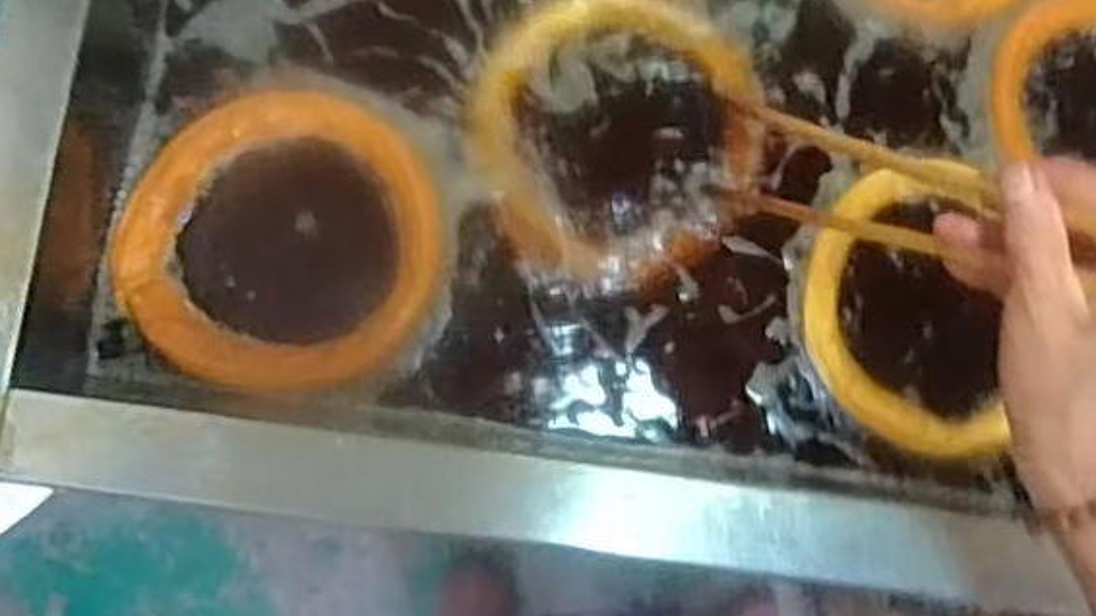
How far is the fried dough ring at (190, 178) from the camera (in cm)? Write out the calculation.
Edge pixels: (107, 240), (447, 240)
Real size ≈ 18.8 cm
Size in pixels = 447 − 107 = 340 px
Focal length ≈ 1120 px
Depth = focal length × real size ÷ size in pixels = 1120 × 18.8 ÷ 340 = 61.9 cm
